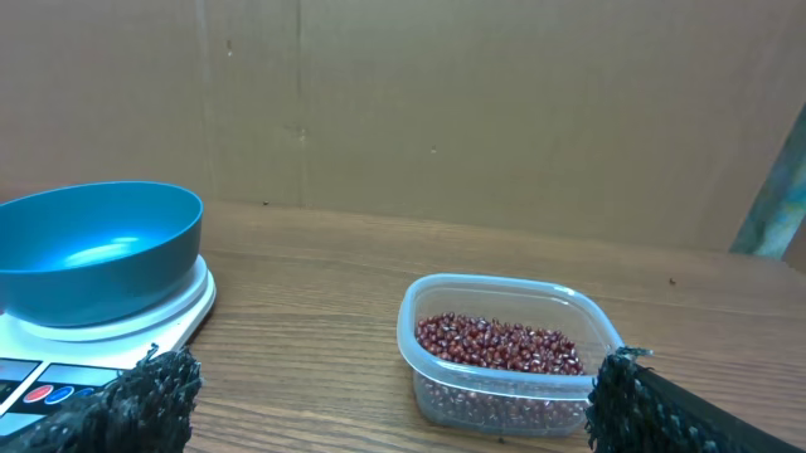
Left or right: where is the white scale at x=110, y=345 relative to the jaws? left
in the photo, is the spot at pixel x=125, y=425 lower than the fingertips yes
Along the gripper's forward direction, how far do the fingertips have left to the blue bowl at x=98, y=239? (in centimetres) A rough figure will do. 28 centimetres
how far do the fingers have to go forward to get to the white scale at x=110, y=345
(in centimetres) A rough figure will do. 17 centimetres
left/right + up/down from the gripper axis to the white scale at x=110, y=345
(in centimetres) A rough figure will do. left by 22 centimetres / down by 14 centimetres
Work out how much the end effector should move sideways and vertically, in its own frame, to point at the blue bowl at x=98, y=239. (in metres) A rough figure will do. left by 0.30 metres / down by 0.11 metres
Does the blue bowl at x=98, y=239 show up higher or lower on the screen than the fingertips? higher
